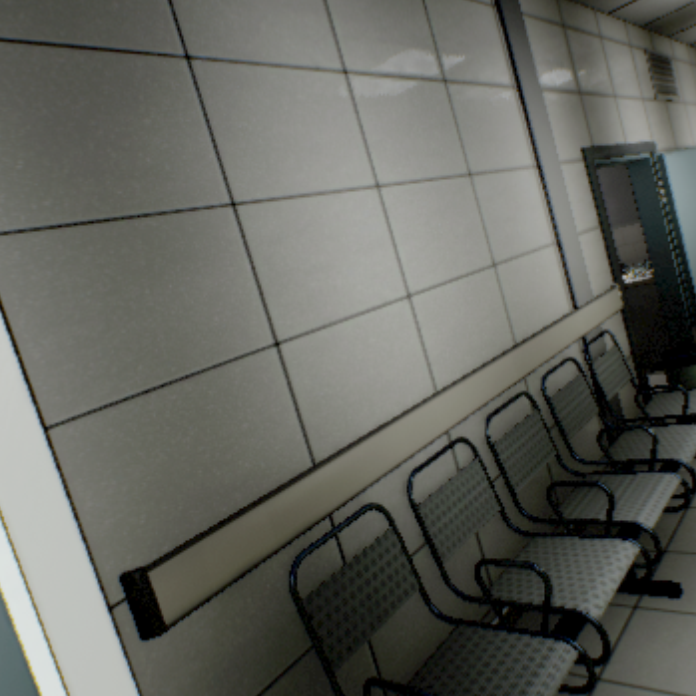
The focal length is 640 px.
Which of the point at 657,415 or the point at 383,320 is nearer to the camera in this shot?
the point at 383,320

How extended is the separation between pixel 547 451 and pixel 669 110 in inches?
196

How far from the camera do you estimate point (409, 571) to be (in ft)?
7.72

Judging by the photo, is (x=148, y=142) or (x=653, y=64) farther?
(x=653, y=64)

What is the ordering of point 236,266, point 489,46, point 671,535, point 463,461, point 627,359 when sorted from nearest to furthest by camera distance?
point 236,266 → point 463,461 → point 671,535 → point 489,46 → point 627,359

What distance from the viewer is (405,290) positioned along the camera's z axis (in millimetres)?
2775

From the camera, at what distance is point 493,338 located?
10.7 ft

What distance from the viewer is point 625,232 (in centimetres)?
956

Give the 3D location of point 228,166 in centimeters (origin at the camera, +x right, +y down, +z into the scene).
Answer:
(-40, -60, 215)

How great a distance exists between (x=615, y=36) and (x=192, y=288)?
521 cm

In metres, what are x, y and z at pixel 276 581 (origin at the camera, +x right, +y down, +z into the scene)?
(-0.23, 0.75, 2.03)

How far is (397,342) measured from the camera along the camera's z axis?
8.79 feet

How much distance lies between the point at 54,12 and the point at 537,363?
8.84ft

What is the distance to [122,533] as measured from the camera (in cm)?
169

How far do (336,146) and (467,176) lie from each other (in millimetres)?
1002

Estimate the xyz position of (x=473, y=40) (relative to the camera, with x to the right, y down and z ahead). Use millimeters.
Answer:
(705, -1717, 3595)

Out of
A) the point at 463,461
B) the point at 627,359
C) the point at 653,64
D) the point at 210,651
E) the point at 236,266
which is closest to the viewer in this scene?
the point at 210,651

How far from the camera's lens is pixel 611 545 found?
2500 mm

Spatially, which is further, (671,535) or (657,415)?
(657,415)

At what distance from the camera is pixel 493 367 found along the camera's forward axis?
3120 mm

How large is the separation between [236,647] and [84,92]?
1.66 meters

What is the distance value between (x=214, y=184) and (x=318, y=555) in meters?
1.29

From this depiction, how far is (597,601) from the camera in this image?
2.19 meters
